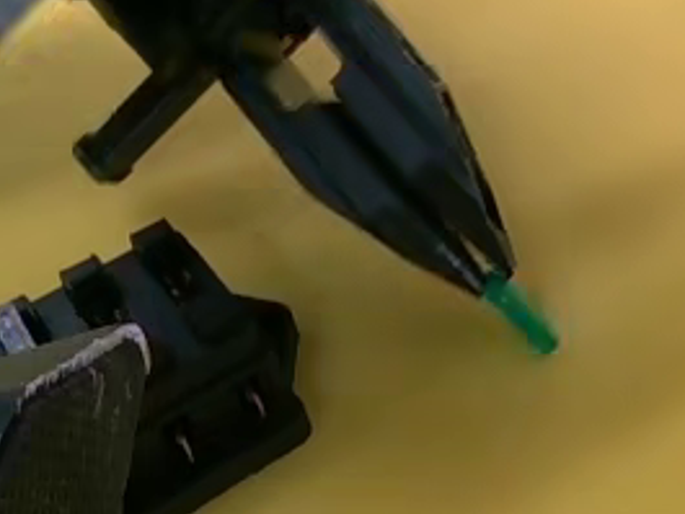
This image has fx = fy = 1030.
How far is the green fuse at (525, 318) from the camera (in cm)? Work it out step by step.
Physical span ~ 1.9 cm
Edge pixels: (489, 280), (555, 349)
Span in pixels = sqrt((555 - 489)**2 + (349 - 280)**2) = 95 px
Distance from the camera = focal length * physical span / span in pixels = 1030 * 1.9 / 95 = 20.6 cm
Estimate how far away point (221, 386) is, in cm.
18.4
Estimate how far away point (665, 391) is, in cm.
19.5
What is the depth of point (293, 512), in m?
0.189
